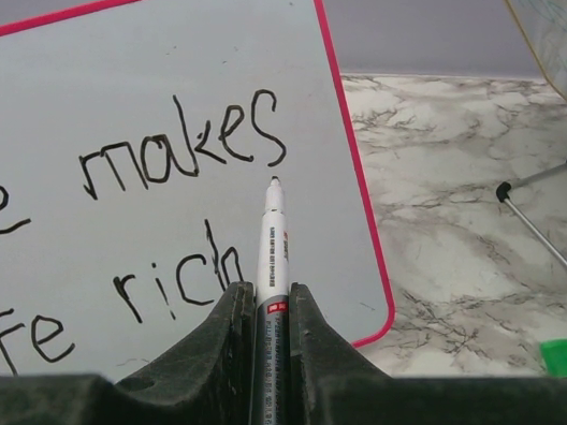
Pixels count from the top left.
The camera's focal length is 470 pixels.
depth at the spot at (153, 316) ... 13.6 in.
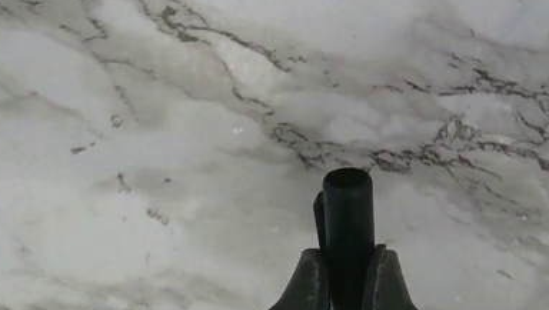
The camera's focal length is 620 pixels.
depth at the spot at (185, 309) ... 7.3 in.
